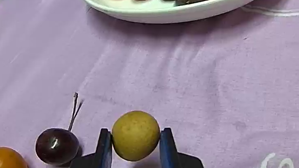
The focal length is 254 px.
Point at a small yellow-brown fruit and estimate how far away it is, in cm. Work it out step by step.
Pixel: (135, 135)
Edge pixels: (128, 112), (142, 159)
Apparent size = √((142 − 128)² + (159 − 112)²) = 49 px
Actual size ≈ 2.4 cm
Distance = focal length × actual size ÷ apparent size = 254 × 2.4 ÷ 49 = 12.4 cm
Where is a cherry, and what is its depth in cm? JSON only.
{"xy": [57, 146], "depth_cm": 15.8}
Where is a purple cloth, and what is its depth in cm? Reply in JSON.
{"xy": [223, 71], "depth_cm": 17.9}
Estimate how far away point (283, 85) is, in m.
0.153
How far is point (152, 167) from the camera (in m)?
0.148
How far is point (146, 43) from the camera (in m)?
0.227
